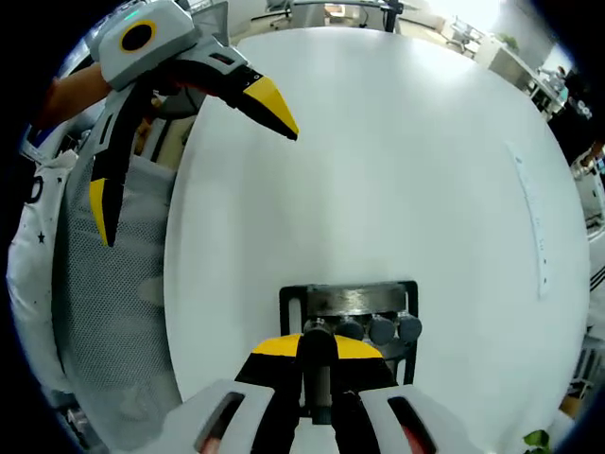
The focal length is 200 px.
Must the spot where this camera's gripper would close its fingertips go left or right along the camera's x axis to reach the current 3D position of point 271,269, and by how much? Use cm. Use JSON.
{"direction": "left", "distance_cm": 4.4}

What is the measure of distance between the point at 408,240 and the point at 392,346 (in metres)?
0.109

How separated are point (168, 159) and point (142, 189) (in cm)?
133.7

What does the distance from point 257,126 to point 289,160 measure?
80mm

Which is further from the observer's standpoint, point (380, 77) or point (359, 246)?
point (380, 77)

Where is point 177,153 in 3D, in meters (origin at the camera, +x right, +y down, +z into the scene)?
(-0.970, -0.625, 1.108)

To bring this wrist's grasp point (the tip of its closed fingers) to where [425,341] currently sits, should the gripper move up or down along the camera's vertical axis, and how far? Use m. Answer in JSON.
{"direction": "down", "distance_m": 0.047}

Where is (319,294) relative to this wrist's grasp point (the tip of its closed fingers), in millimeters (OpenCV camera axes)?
(2, -21, 20)

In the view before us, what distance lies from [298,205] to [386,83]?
270 mm

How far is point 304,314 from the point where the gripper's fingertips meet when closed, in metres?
0.057

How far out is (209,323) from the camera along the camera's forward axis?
187mm

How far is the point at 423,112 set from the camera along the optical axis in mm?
228

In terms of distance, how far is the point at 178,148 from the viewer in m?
1.119

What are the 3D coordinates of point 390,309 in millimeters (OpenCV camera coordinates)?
(60, 52, 137)

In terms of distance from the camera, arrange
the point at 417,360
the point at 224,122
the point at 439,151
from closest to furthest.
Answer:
the point at 417,360
the point at 439,151
the point at 224,122

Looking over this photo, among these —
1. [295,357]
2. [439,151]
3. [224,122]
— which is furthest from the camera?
[224,122]

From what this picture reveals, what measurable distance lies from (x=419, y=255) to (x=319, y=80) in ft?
0.979

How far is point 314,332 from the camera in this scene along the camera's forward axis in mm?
118

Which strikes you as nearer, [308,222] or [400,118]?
[308,222]

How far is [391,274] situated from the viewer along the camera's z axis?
0.186m

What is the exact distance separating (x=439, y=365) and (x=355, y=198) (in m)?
0.216

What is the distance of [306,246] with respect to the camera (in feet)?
0.646

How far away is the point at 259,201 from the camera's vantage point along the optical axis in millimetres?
210

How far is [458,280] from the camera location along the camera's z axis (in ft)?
0.589

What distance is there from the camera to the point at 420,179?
0.673 ft

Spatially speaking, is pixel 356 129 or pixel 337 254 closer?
pixel 337 254

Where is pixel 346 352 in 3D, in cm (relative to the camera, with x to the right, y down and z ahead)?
(1.6, 5.3, 8.3)
